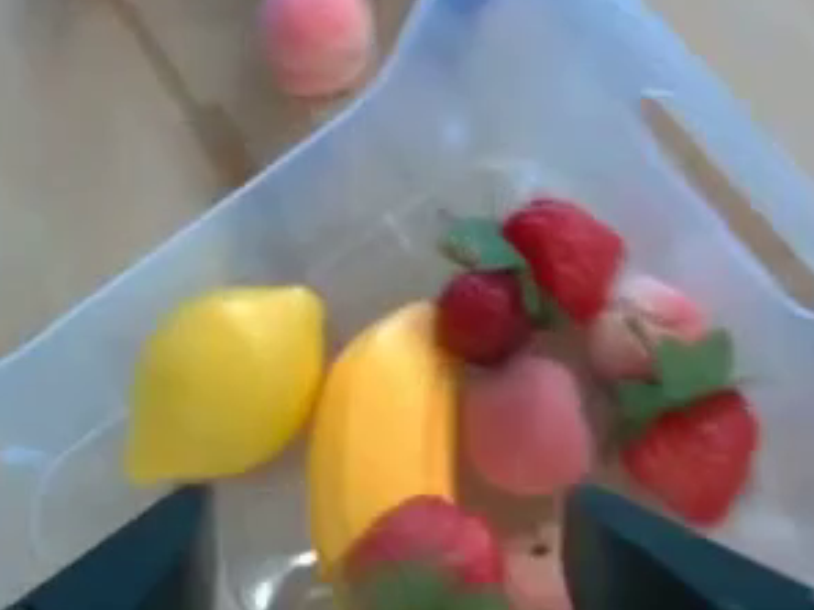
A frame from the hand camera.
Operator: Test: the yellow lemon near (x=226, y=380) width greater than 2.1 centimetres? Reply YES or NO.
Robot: YES
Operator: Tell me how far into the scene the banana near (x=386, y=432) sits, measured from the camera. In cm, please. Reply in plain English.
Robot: The banana near (x=386, y=432) lies at roughly 20.6 centimetres from the camera.
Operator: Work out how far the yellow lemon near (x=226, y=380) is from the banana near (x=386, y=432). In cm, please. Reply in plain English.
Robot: Measured point to point, the yellow lemon near (x=226, y=380) and the banana near (x=386, y=432) are 3.9 centimetres apart.
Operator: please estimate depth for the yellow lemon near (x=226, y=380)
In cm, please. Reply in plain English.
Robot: The yellow lemon near (x=226, y=380) lies at roughly 21.0 centimetres from the camera.
